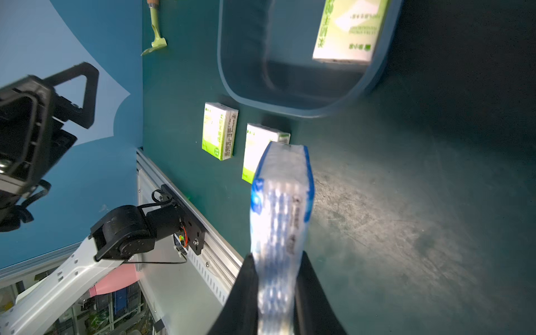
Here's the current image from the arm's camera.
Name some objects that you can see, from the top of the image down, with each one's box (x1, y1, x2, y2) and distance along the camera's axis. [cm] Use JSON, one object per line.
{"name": "green white box", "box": [313, 0, 388, 64], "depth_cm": 15.5}
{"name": "dark blue plastic bin", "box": [218, 0, 403, 118], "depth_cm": 23.5}
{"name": "yellow green hand tool", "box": [141, 0, 167, 56], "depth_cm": 40.7}
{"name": "green white box", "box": [202, 103, 238, 161], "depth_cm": 27.5}
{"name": "green white box", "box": [242, 123, 290, 183], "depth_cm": 23.2}

